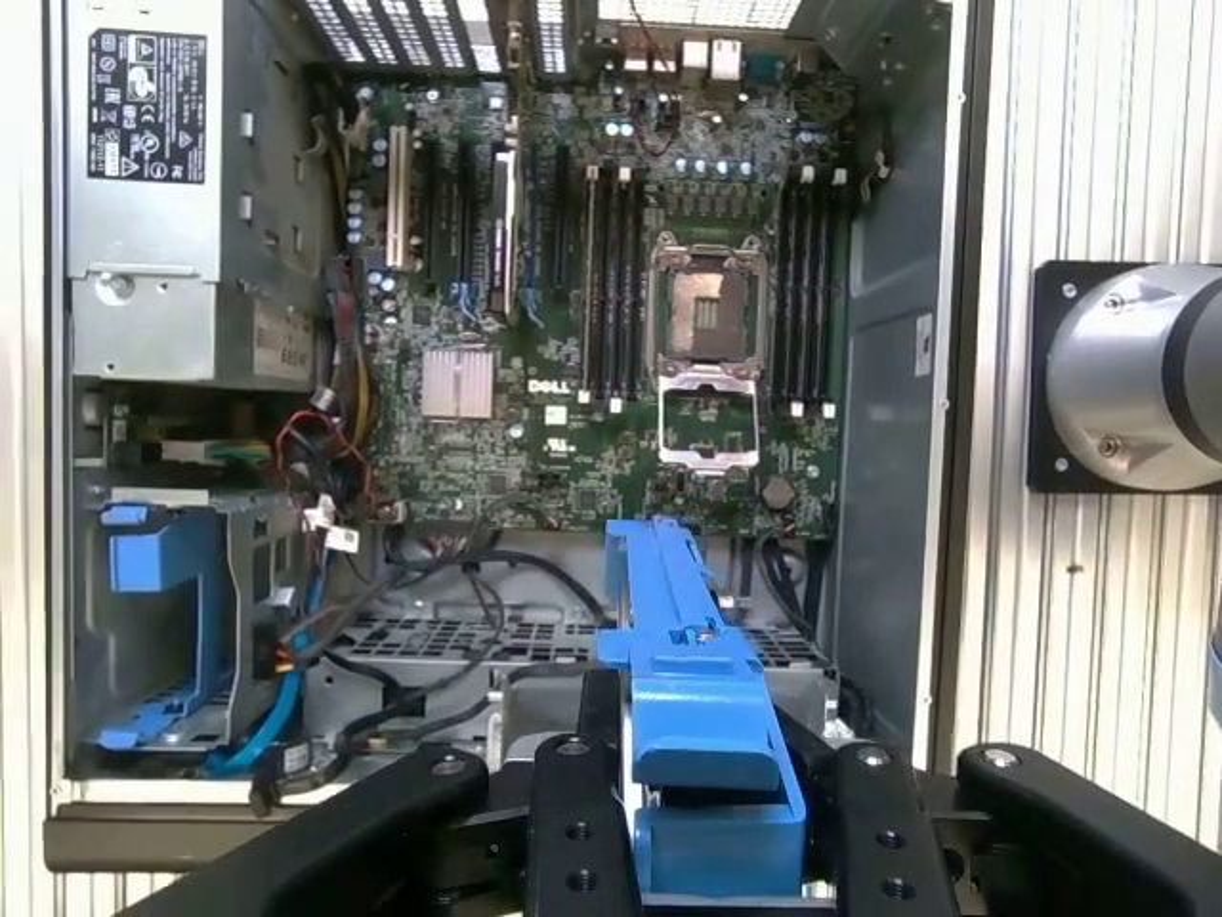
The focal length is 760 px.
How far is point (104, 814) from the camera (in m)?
0.339
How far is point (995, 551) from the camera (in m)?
0.539
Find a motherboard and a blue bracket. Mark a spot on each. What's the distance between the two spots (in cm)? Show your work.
Motherboard: at (600, 277), depth ≈ 49.0 cm
Blue bracket: at (707, 730), depth ≈ 11.2 cm
Offset across the image ≈ 16.4 cm
Depth offset = 49.0 - 11.2 = 37.8 cm
Straight-line distance = sqrt(offset across the image^2 + depth offset^2) = sqrt(16.4^2 + 37.8^2) = 41.2 cm
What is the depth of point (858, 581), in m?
0.460
